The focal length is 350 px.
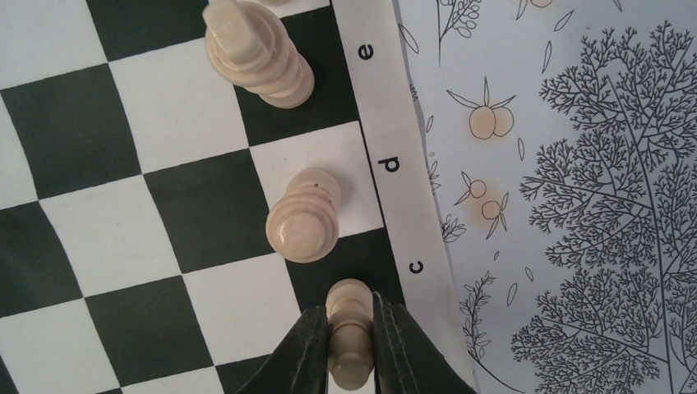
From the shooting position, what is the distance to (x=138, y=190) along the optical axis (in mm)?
119

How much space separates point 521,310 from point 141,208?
0.459 feet

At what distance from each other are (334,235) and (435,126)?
60 millimetres

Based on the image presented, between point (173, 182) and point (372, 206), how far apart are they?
6.8 cm

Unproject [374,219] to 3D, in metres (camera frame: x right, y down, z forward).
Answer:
(0.008, 0.007, 0.122)

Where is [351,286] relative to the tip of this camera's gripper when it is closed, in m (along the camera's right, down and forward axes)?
(-0.001, -0.005, 0.022)

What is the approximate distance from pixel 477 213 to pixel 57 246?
0.147 meters

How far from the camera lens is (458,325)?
12.8 centimetres

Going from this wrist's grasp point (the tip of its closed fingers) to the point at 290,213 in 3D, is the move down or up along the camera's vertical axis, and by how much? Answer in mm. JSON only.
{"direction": "up", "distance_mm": 31}

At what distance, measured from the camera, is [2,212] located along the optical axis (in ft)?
0.394

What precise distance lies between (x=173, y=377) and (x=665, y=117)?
197mm

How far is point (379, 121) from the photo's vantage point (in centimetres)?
11.6

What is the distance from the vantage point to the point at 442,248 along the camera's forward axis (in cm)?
12.3

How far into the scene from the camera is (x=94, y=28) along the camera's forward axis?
0.111 metres

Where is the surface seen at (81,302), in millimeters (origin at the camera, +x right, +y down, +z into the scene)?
(-97, 37, 126)

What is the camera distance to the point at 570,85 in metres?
0.116

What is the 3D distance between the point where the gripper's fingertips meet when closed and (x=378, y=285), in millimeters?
32

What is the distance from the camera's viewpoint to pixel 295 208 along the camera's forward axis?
2.94 inches

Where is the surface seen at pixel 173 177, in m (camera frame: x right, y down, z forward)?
(-0.060, -0.008, 0.118)

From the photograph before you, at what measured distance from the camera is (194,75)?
11.3 cm

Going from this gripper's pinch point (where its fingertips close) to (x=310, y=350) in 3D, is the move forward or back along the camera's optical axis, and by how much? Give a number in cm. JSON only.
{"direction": "back", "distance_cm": 2.7}

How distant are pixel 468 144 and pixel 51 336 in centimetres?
16.5
